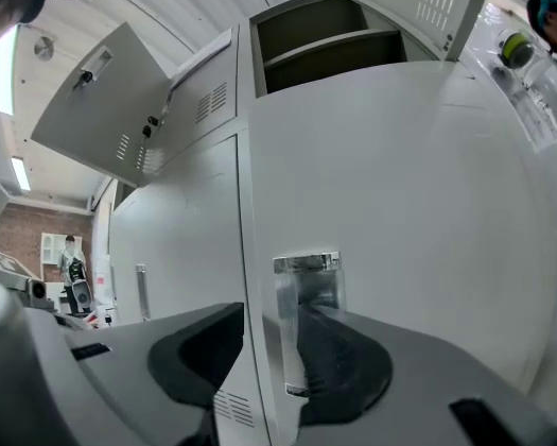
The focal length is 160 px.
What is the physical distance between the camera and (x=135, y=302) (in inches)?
9.67

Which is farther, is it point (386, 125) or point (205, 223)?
point (205, 223)

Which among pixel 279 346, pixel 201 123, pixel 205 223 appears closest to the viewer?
pixel 279 346

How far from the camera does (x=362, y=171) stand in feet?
0.370

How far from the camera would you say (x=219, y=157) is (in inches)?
7.08

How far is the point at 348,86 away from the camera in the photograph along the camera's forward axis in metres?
0.125

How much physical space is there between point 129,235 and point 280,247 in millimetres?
368

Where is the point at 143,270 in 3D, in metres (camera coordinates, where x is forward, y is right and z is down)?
(0.225, -0.238, 0.083)

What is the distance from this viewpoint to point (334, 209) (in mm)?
118

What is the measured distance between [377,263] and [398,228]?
2.8 centimetres

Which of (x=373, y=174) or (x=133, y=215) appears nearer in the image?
(x=373, y=174)

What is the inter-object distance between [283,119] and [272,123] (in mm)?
13

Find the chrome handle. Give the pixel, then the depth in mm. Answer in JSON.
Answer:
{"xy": [307, 281], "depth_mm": 122}

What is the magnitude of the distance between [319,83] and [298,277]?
0.638 ft

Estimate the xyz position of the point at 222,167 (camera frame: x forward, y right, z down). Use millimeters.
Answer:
(175, -65, -65)

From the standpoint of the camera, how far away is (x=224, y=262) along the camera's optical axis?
0.508 feet

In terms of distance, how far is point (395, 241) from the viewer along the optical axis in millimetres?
98

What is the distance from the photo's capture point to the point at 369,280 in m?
0.101
